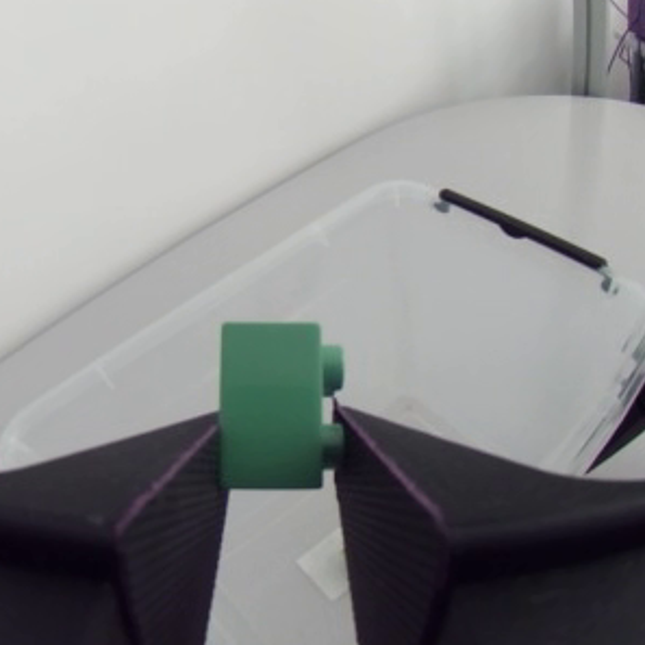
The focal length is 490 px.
### Width of the green brick at x=268, y=396 greater than 0.9 centimeters?
[a] Yes
[b] No
[a] Yes

### I need the length of the green brick at x=268, y=396.
[a] 5.1 centimeters
[b] 3.4 centimeters
[b] 3.4 centimeters

### Figure out whether the container at x=520, y=315 or the green brick at x=268, y=396 is nearer the camera.
[a] the green brick
[b] the container
[a] the green brick

